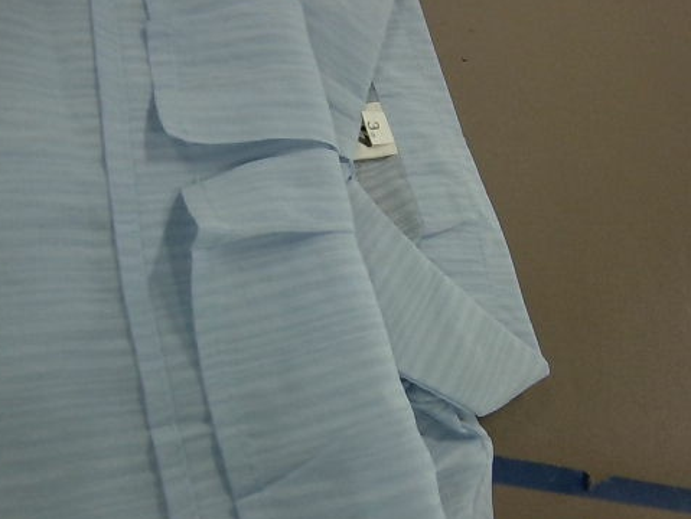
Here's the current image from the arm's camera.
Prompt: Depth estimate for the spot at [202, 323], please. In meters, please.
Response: It's roughly 0.205 m from the lens.

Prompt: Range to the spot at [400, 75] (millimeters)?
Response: Depth: 292 mm.

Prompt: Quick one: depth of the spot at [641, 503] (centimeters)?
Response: 27.4 cm.

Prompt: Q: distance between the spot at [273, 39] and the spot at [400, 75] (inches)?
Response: Around 2.5 in, point to point.

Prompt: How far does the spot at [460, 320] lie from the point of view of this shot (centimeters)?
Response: That's 25.4 cm.

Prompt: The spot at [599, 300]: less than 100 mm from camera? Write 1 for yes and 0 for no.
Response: 0

